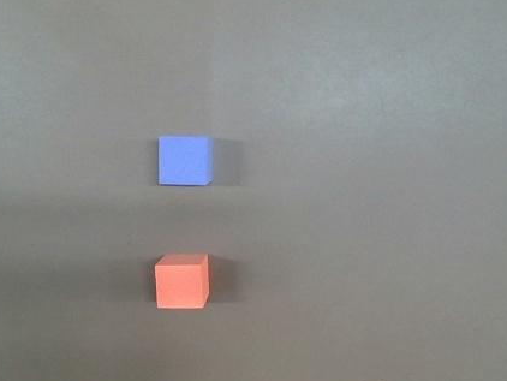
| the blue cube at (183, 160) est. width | 66 millimeters |
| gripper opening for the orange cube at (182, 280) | 70 millimeters |
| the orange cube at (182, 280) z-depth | 612 millimeters |
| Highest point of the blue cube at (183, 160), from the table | 61 millimeters |
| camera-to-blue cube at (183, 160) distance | 582 millimeters |
